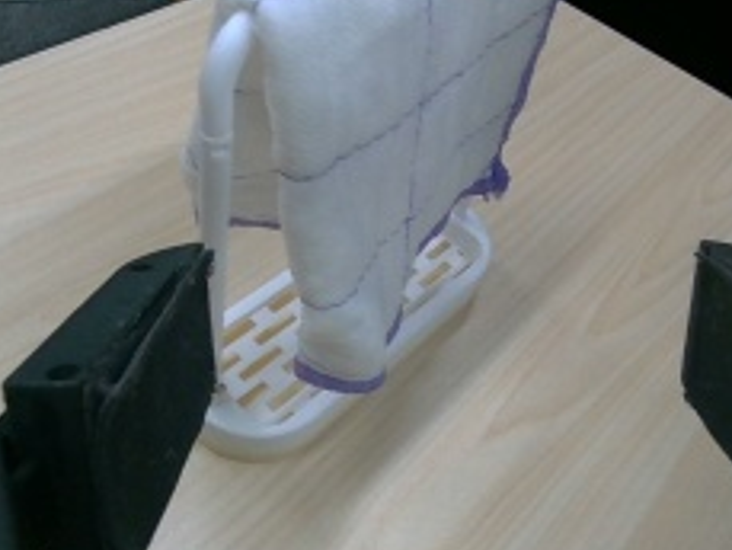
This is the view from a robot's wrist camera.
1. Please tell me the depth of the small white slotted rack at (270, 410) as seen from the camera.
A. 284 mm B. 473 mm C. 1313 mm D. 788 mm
A
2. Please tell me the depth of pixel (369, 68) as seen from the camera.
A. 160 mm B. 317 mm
A
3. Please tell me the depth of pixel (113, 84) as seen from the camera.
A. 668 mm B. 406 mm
B
